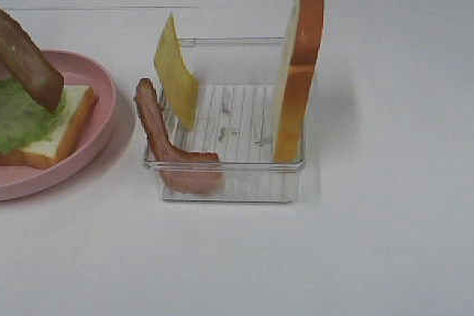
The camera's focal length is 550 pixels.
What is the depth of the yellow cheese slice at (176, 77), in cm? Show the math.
Physical span: about 8.8 cm
Opposite edges: (161, 36), (194, 122)
Apparent span = sqrt((194 - 161)^2 + (122 - 36)^2) = 92 px
Depth = focal length * physical span / apparent span = 550 * 8.8 / 92 = 52.6 cm
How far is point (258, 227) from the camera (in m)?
0.457
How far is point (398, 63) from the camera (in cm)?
59.5
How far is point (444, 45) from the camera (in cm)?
61.0
